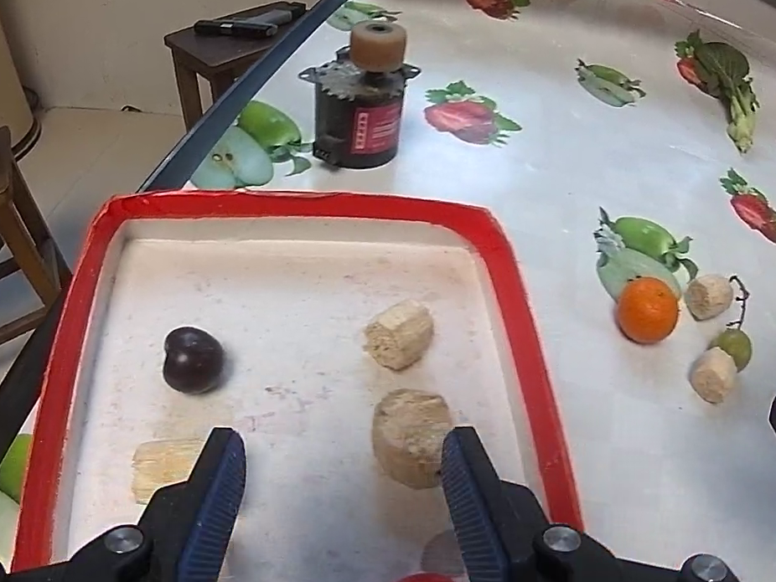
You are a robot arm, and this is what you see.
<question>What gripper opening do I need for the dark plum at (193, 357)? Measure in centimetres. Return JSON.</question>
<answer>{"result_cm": 2.5}</answer>
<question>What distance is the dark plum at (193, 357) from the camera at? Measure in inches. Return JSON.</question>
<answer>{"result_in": 7.9}</answer>
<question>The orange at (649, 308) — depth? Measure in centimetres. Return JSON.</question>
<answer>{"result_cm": 23.6}</answer>
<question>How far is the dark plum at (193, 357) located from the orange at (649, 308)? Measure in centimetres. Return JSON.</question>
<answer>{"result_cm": 22.4}</answer>
